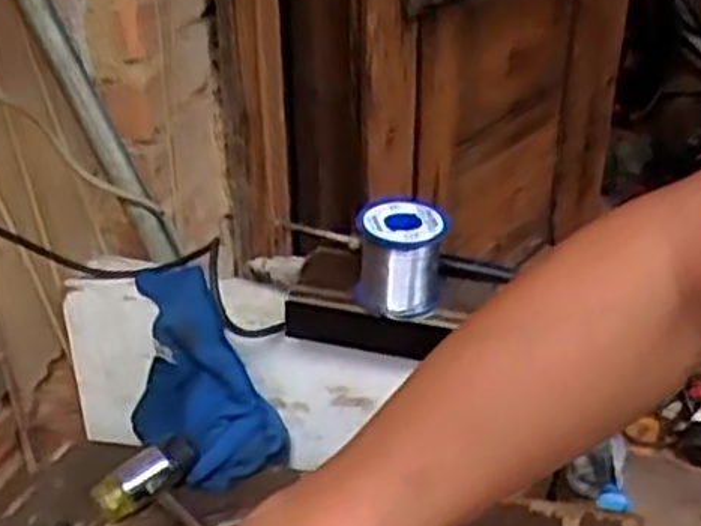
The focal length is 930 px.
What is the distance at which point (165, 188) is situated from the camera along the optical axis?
2.764 ft

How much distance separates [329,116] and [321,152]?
3.9 cm

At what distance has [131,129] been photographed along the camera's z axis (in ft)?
2.578

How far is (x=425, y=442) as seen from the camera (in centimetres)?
34.8

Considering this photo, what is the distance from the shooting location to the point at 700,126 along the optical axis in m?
1.835

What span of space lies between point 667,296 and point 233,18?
0.583m

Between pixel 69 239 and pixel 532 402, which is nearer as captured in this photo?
pixel 532 402

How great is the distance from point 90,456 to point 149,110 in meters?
0.284

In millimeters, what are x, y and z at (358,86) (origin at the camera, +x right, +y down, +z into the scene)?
(8, -166, 884)

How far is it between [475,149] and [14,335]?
0.521 metres

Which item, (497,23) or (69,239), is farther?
(497,23)

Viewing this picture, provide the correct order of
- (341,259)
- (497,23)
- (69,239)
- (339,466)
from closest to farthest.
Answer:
1. (339,466)
2. (341,259)
3. (69,239)
4. (497,23)

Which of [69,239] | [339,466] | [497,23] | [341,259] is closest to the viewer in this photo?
[339,466]

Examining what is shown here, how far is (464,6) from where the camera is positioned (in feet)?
2.925

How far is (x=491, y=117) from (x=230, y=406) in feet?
1.631

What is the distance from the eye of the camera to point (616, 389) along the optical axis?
0.377m

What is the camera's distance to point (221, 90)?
88.8 centimetres

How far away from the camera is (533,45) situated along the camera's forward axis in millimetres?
1044

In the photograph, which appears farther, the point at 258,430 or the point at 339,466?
the point at 258,430

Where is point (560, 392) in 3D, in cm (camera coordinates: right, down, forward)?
(8.5, 5.2, 36.9)

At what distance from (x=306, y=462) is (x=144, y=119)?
31.4cm

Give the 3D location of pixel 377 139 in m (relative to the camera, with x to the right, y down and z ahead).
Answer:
(0.027, -0.123, 0.927)

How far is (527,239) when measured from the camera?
1.237m
